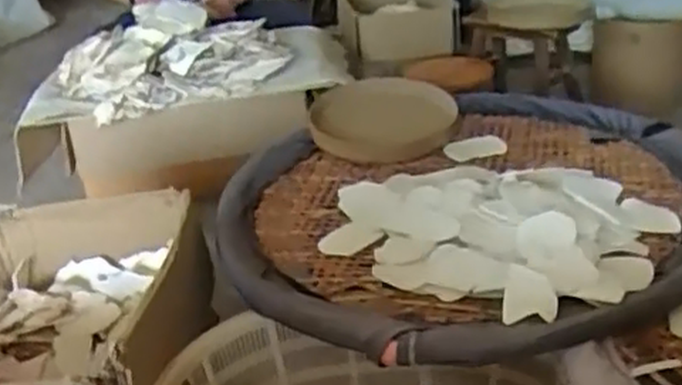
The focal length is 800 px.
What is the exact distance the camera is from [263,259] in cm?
137.2

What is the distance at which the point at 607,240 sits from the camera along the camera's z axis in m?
1.22

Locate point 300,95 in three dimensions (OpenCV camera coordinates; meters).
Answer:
(-0.117, -0.280, 2.343)

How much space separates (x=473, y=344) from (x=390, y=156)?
2.384ft

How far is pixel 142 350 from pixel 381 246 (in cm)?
45.5

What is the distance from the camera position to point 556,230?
1.12 meters

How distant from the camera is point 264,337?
123.6 centimetres

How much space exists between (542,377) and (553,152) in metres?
0.56

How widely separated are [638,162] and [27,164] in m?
1.71

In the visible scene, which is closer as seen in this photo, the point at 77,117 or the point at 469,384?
the point at 469,384

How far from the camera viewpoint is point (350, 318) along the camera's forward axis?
3.710 feet

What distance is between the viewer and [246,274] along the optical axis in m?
1.28

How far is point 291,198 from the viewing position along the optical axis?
1.68 m

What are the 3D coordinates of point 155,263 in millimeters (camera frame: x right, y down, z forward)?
(-347, 133, 1516)

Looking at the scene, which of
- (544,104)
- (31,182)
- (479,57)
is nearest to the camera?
(544,104)

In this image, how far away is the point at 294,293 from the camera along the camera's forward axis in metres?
1.21

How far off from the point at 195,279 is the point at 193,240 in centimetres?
7.8

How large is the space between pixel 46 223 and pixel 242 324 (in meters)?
0.54

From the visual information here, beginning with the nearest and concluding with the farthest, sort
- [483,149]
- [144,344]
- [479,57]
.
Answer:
[144,344], [483,149], [479,57]

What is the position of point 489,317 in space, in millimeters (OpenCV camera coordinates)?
(203, 171, 1093)

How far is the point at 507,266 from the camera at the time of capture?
44.26 inches

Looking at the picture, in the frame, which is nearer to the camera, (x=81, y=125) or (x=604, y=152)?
(x=604, y=152)

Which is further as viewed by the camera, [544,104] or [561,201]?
[544,104]
